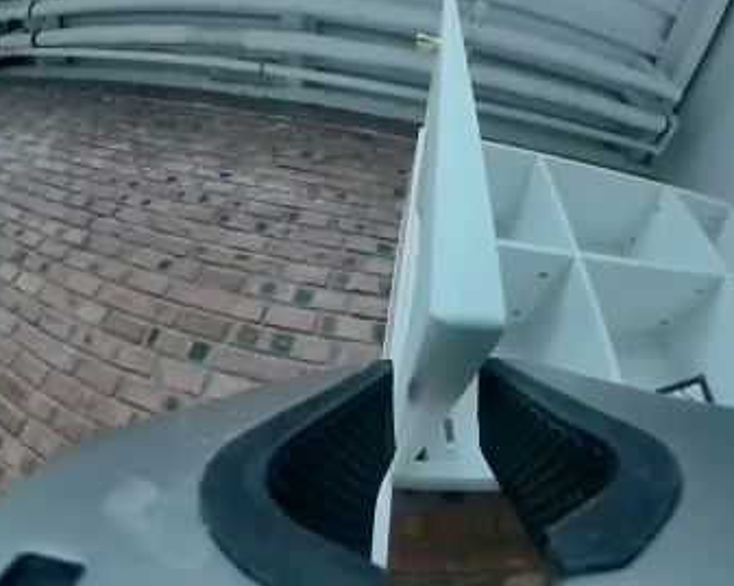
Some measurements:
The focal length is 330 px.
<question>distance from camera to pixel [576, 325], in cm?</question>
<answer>The depth is 45.3 cm.</answer>
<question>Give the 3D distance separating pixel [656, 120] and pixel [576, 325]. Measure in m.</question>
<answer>Around 1.281 m, point to point.</answer>
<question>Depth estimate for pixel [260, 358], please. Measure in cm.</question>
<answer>67.1 cm, roughly.</answer>
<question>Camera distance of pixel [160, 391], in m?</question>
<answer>Estimated at 0.615 m.</answer>
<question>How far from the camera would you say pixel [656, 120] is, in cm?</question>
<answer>About 93.5 cm.</answer>
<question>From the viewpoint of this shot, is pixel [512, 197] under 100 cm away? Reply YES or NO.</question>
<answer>YES.</answer>
